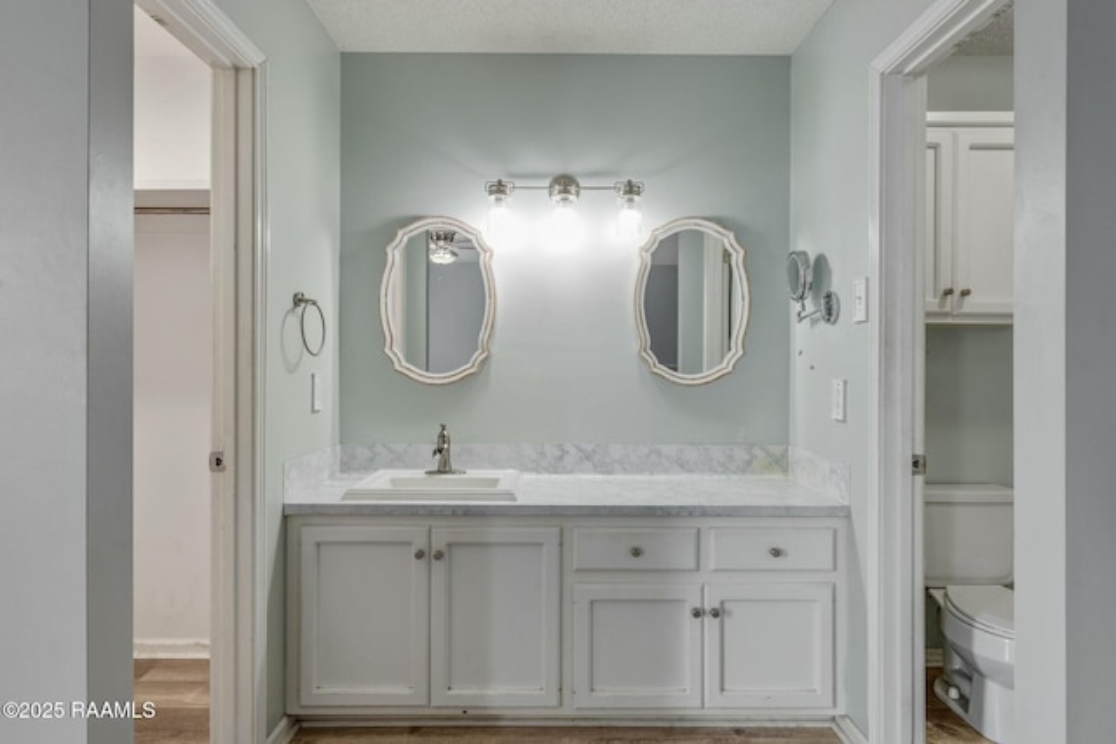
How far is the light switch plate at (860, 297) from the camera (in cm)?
216.6
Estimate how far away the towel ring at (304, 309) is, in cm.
245.1
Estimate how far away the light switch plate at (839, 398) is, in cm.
234.3
